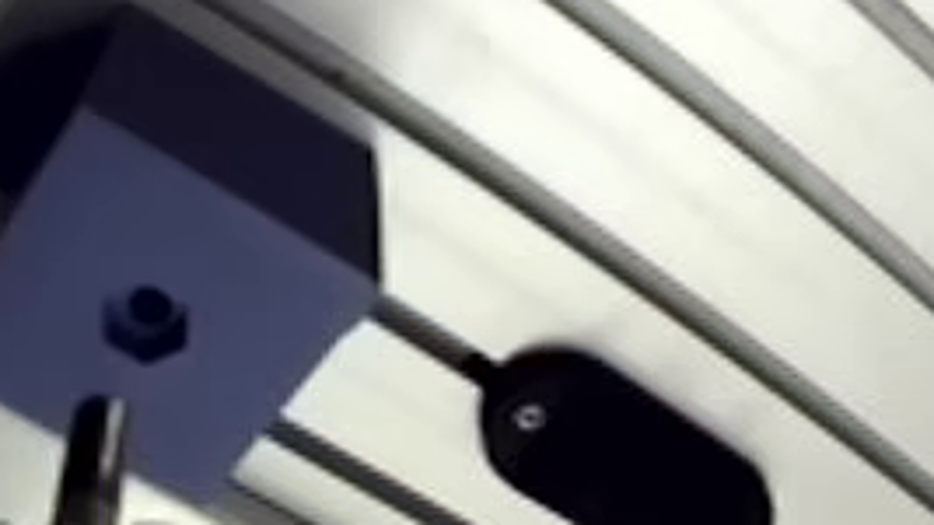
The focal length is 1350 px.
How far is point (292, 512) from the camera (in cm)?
41.1
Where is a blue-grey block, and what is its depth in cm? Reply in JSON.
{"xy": [194, 197], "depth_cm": 27.4}
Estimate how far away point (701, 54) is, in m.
0.320
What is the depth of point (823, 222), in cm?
34.6
